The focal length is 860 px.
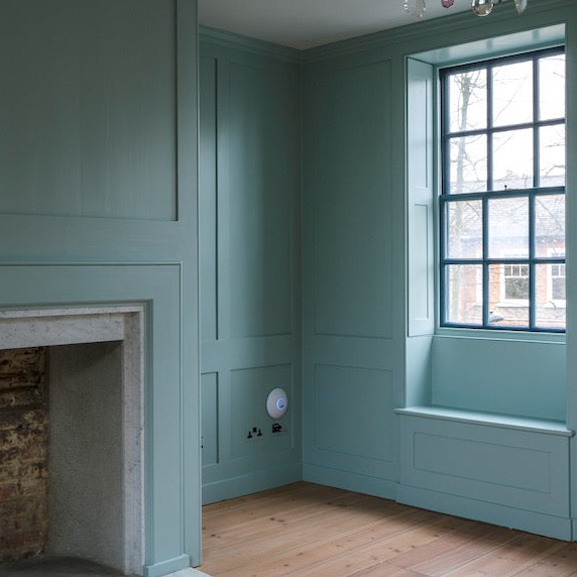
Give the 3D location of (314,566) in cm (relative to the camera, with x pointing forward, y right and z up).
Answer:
(408, 12, -134)

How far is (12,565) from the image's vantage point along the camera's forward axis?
4.04 metres

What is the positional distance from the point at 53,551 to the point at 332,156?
292 centimetres

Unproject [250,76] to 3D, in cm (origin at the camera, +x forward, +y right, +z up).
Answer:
(541, -23, 132)

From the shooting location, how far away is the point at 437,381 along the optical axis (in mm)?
5343

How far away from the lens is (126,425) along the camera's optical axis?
3892 mm

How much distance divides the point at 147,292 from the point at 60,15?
121 centimetres

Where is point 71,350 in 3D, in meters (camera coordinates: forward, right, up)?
(4.16, -1.05, -0.30)

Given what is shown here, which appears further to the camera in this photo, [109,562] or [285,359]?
[285,359]

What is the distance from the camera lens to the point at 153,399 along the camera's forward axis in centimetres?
390

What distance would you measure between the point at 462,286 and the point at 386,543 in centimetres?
169

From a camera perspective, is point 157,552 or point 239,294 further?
point 239,294

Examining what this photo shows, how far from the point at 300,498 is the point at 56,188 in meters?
2.62

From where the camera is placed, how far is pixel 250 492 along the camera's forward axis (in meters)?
5.41

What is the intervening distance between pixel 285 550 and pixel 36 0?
280 centimetres

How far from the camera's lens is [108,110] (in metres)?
3.78

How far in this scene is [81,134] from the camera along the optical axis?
3.68m

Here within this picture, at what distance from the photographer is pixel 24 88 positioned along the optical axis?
3.50 m

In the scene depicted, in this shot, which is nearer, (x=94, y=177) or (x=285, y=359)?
(x=94, y=177)

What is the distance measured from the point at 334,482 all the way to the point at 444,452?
925 millimetres

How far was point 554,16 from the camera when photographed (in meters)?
4.52
